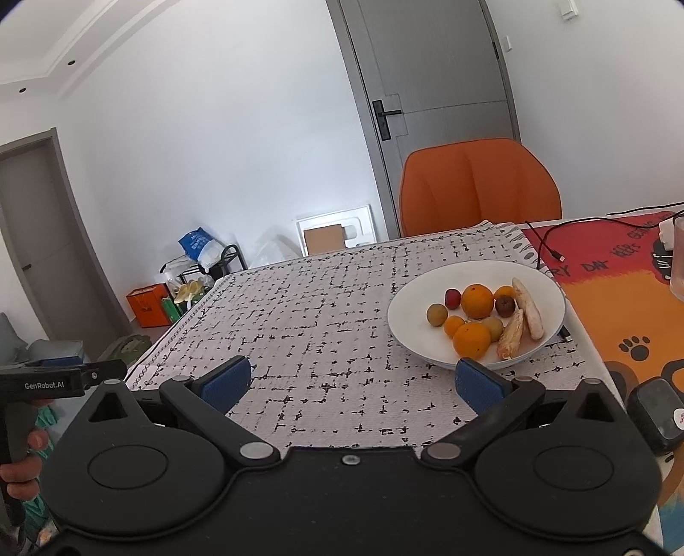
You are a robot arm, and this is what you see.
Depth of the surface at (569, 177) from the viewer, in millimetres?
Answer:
1061 millimetres, roughly.
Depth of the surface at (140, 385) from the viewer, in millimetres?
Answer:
407 millimetres, roughly.
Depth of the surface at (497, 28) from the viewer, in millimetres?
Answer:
1192 millimetres, roughly.
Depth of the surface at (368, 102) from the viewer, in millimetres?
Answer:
1561 millimetres, roughly.
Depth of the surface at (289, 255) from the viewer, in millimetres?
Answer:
1902 millimetres, roughly.
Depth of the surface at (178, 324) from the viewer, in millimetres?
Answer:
579 millimetres, roughly.
